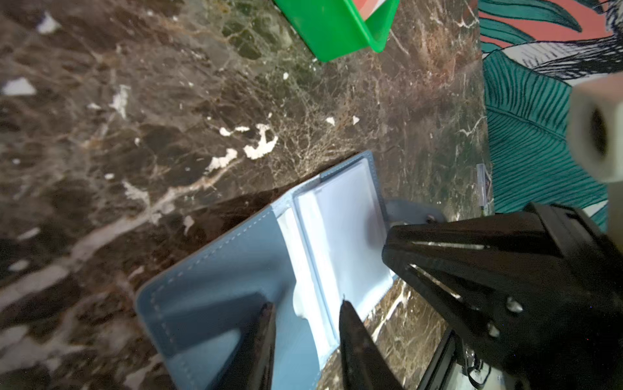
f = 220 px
which way in the cam pic up or down so the jaws face the green tray located at (329, 25) up
Along the approach direction, how far must the gripper still advance to reach the green tray located at (329, 25) in mm? Roughly is fine. 73 millimetres
Should the end effector go left or right so it's aligned with the green tray located at (329, 25)? right
